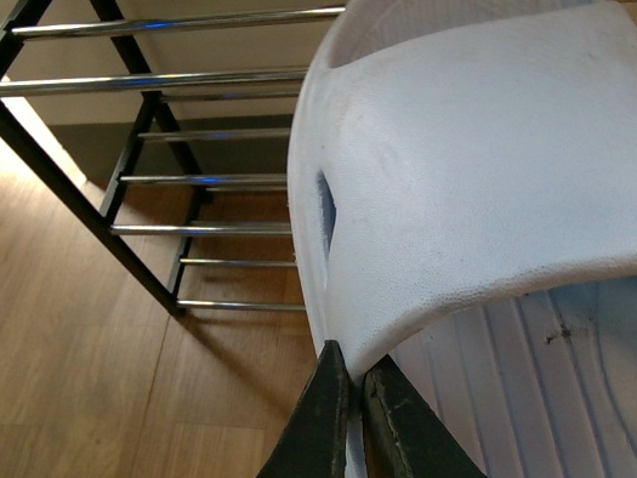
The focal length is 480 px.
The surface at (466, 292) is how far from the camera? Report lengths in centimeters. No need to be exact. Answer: 7 centimeters.
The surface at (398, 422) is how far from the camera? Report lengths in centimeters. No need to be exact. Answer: 7 centimeters.
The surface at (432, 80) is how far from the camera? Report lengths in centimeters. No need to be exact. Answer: 10 centimeters.
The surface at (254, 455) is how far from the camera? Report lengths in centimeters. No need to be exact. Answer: 51 centimeters.
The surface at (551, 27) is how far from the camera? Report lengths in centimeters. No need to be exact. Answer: 10 centimeters.
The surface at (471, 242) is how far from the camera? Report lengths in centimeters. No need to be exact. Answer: 8 centimeters.
